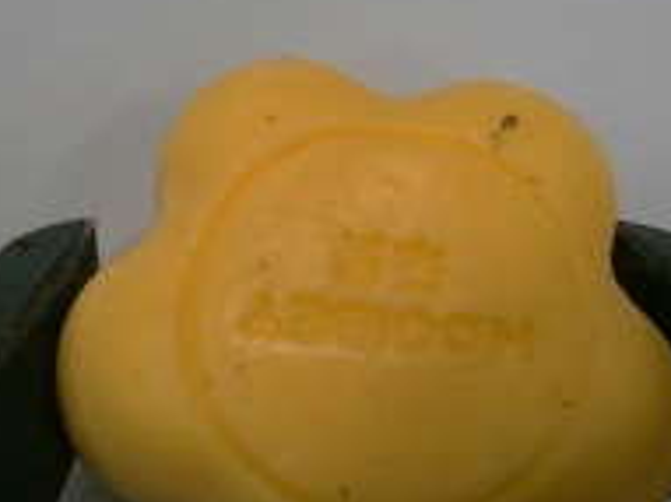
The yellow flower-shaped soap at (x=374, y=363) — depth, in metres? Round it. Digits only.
0.06
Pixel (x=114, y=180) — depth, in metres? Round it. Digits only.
0.11
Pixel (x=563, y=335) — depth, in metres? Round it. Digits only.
0.07
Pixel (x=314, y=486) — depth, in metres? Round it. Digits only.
0.06
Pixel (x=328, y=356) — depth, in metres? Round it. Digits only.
0.06
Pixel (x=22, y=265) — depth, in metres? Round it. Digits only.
0.08
